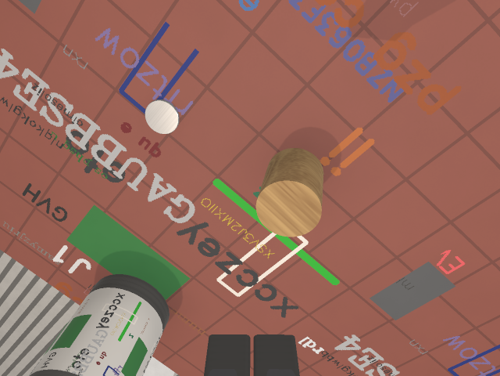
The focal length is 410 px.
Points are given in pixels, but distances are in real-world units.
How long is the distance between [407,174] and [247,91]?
0.335 ft

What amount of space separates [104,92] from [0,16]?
0.225ft

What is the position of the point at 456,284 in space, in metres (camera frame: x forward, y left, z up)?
(0.265, -0.132, -0.062)

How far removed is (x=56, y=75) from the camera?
0.24 metres

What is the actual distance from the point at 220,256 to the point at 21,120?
0.514ft

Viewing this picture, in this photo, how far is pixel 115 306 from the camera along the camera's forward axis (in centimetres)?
28.5

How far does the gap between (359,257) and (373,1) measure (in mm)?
151

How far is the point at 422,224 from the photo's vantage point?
0.25 metres

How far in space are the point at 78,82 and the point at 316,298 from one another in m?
0.21

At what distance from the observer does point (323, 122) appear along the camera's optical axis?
0.23 meters

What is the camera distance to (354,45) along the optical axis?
207 millimetres

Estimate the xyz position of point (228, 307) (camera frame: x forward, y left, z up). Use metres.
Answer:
(0.310, 0.016, -0.089)

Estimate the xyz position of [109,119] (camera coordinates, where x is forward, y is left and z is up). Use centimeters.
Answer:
(25.2, 8.5, 4.2)

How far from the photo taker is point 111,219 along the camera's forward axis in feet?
0.95

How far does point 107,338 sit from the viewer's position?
0.27 metres

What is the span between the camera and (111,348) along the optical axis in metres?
0.26

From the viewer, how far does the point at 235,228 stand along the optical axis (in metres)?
0.28
